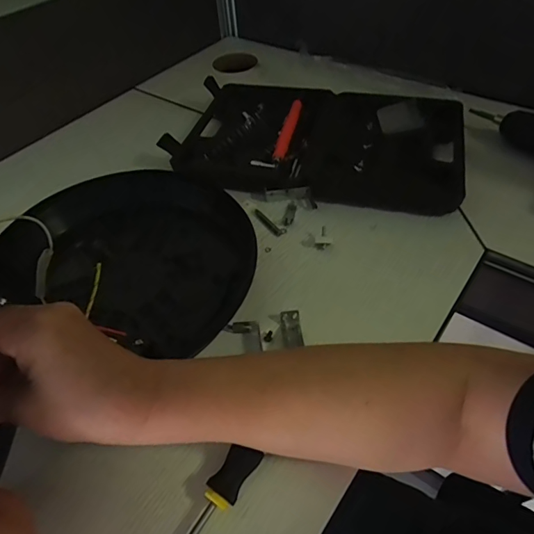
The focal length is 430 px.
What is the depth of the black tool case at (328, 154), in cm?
53.9
